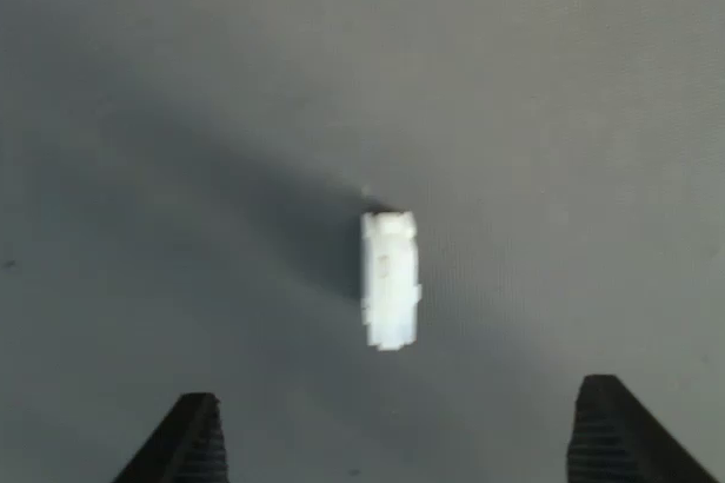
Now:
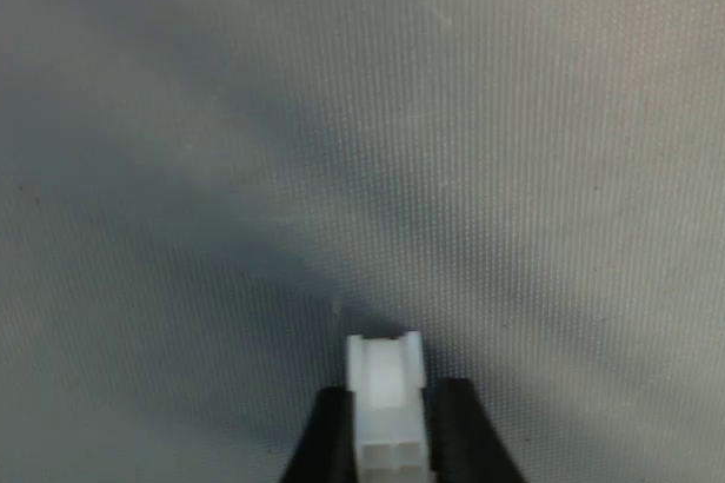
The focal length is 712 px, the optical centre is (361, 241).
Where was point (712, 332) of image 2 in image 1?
[618, 201]
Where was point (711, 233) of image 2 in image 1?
[609, 129]
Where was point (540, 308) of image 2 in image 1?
[503, 187]
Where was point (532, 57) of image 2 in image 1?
[488, 13]
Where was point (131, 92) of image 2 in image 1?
[238, 42]
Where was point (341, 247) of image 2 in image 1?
[370, 147]
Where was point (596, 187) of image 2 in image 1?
[533, 99]
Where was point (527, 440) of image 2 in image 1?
[500, 290]
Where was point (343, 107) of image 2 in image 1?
[371, 49]
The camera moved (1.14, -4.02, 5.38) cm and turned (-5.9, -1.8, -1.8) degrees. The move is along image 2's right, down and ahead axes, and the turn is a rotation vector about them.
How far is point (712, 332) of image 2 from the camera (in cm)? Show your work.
Same point in image 1: (618, 201)
Lens distortion: small
Without the rotation = (618, 201) rotated by (5.9, 1.8, 1.8) degrees = (649, 135)
Parallax in y = 135 - 332 = -197 px
Pixels from centre = 135 - 241 = -106 px
Depth = (focal length * move down - pixels from centre * move ahead) / parallax = (712 * (-4.02) - (-106) * 5.38) / (-197) = (-2862.24 - (-570.28)) / (-197) = -2291.96 / (-197) = 11.6 cm
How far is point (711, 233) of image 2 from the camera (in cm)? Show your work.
Same point in image 1: (609, 129)
Lens distortion: small
Without the rotation = (609, 129) rotated by (5.9, 1.8, 1.8) degrees = (645, 59)
Parallax in y = 59 - 233 = -174 px
Pixels from centre = 59 - 241 = -182 px
Depth = (focal length * move down - pixels from centre * move ahead) / parallax = (712 * (-4.02) - (-182) * 5.38) / (-174) = (-2862.24 - (-979.16)) / (-174) = -1883.08 / (-174) = 10.8 cm
